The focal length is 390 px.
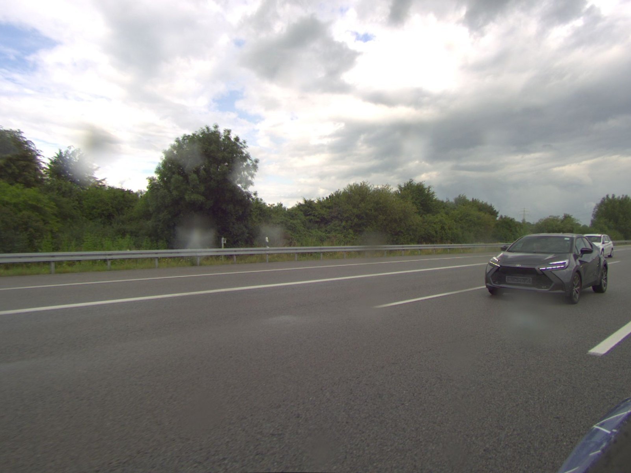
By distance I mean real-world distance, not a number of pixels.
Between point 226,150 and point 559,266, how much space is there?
22004mm

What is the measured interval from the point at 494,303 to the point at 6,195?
27.9 meters

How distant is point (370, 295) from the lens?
9439mm

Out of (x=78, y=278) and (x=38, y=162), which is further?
(x=38, y=162)

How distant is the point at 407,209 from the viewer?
4389 centimetres

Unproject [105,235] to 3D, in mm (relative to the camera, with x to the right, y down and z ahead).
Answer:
(-15012, -98, 27145)

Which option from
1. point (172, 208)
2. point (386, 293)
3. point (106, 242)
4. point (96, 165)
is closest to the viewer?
point (386, 293)

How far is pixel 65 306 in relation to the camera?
7.42m

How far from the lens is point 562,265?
8.91 m

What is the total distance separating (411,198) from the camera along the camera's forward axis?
169 ft

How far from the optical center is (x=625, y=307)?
331 inches

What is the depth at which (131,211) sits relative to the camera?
31.9 m

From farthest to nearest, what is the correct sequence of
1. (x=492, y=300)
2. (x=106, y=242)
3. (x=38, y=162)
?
1. (x=38, y=162)
2. (x=106, y=242)
3. (x=492, y=300)

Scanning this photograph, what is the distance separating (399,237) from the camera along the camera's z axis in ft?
146

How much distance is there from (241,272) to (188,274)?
1888 millimetres

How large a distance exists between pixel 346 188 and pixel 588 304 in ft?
122

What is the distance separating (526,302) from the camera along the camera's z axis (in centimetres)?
865

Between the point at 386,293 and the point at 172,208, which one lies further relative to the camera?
the point at 172,208

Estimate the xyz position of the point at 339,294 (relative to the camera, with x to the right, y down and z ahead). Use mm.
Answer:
(570, 1342, 9516)

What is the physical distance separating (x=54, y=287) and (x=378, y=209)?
36377 millimetres

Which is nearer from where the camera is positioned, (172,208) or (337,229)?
(172,208)

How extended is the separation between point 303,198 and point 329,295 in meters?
34.8

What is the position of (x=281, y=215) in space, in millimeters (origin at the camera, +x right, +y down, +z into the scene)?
(-3395, -2024, 38846)
